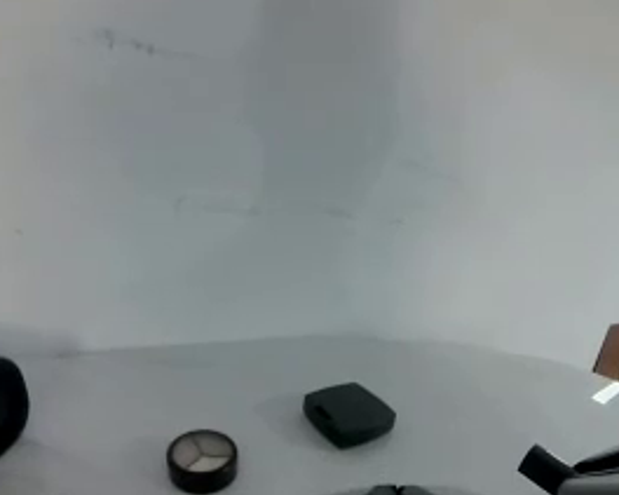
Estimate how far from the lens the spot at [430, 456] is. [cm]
25.5
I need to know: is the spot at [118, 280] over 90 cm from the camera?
No
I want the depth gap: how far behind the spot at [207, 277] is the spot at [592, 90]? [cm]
25.3
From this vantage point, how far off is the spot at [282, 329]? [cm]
46.5
